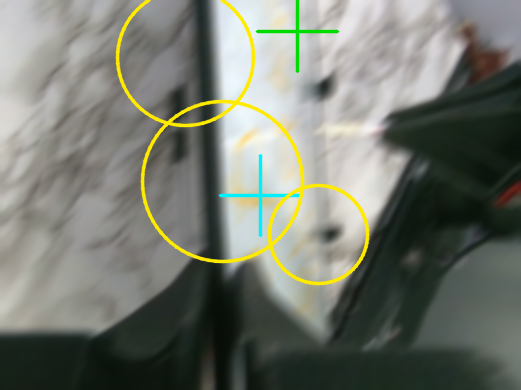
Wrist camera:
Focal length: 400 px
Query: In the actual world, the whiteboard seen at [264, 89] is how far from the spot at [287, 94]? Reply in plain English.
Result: Roughly 56 mm in a straight line.
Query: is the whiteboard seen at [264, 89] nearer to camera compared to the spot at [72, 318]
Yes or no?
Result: Yes.
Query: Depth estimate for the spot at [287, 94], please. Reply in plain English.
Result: Close to 243 mm.
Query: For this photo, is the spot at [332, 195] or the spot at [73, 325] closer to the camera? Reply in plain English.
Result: Should be the spot at [73, 325].
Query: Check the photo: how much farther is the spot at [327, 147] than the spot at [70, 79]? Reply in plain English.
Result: Just about 159 mm.
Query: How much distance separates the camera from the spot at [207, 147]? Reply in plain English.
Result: 124 mm or so.
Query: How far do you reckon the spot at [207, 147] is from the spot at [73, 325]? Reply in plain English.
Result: Close to 223 mm.
